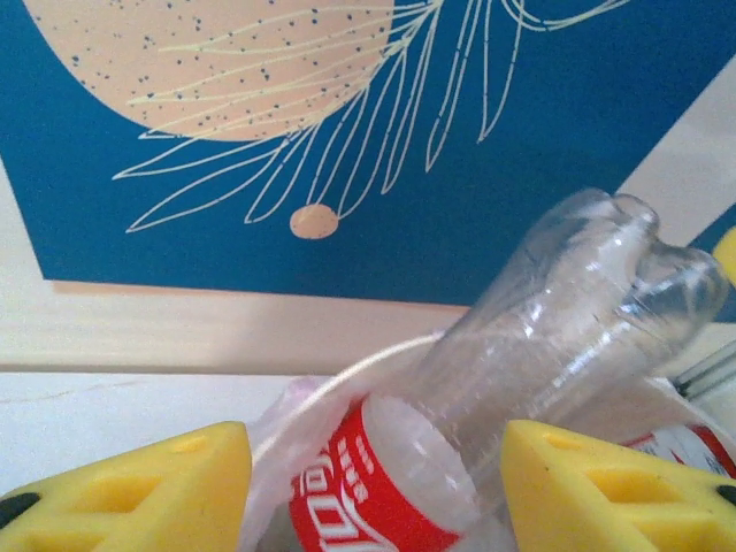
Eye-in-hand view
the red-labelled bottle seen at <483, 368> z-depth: 15.1 centimeters
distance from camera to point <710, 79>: 28.8 centimeters
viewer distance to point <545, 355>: 14.1 centimeters
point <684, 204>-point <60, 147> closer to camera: point <60, 147>
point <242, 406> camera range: 44.7 centimeters
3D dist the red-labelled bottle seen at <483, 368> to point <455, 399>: 1.5 centimeters
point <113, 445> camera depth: 39.1 centimeters
